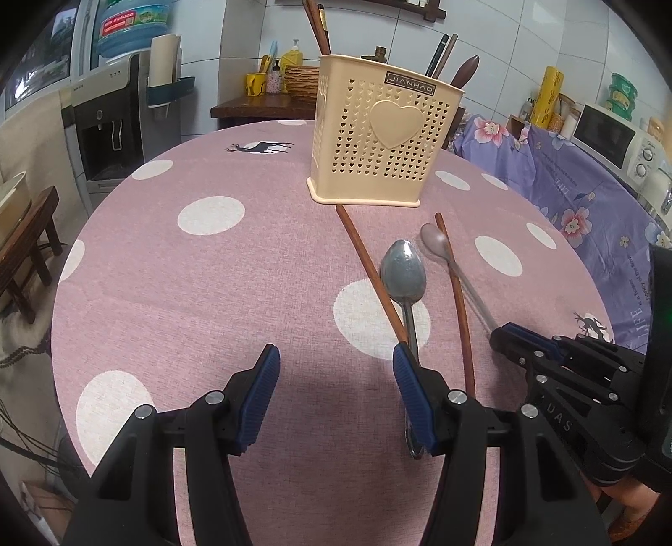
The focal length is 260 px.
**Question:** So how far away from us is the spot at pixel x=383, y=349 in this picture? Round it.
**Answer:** 0.16 meters

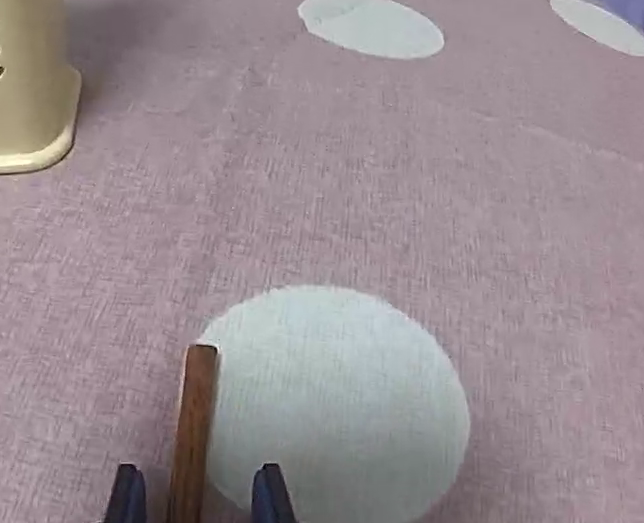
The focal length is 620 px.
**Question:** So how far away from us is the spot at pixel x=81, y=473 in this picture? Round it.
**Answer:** 0.12 meters

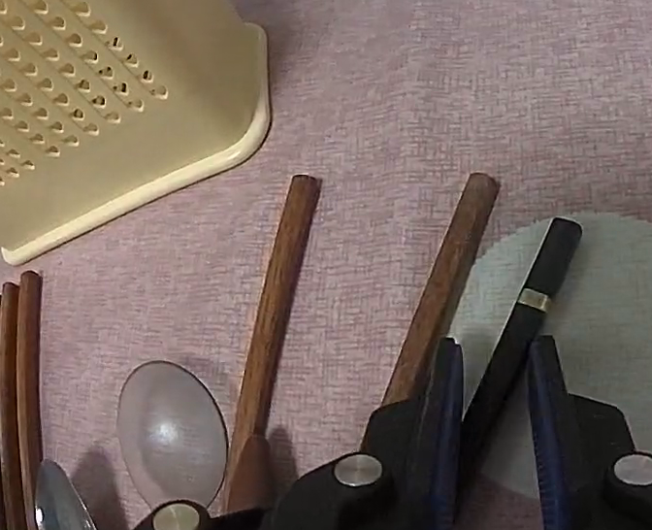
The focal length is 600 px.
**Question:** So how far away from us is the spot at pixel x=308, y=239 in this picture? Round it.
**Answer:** 0.16 meters

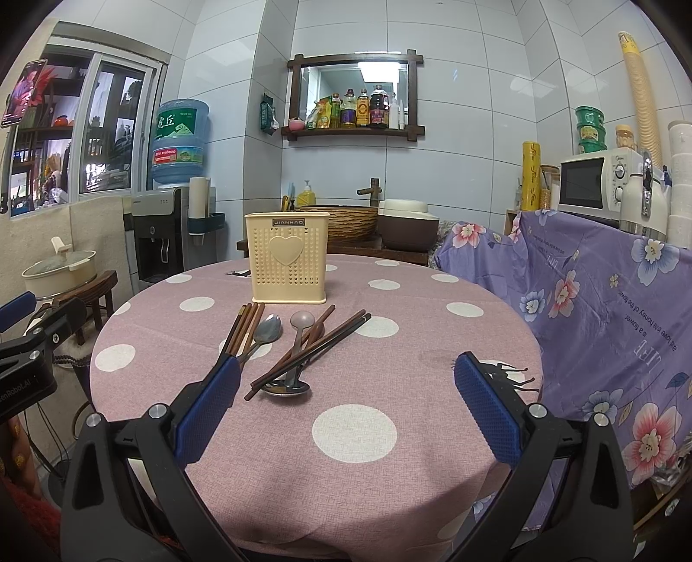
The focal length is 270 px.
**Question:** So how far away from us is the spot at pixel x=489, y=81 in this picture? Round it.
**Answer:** 1.03 meters

